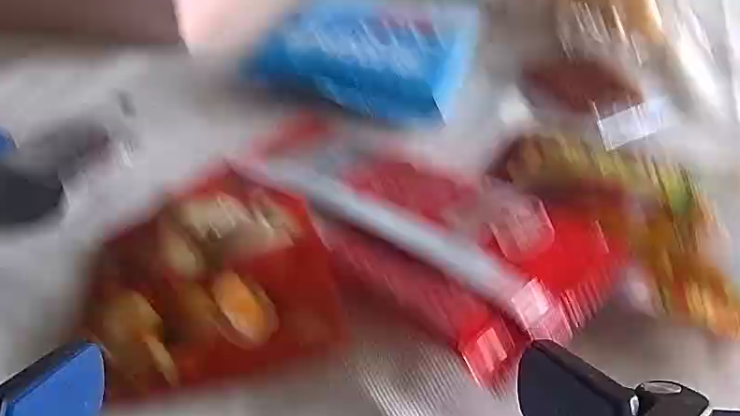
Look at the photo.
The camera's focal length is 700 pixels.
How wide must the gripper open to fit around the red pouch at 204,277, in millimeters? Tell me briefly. Approximately 78mm.
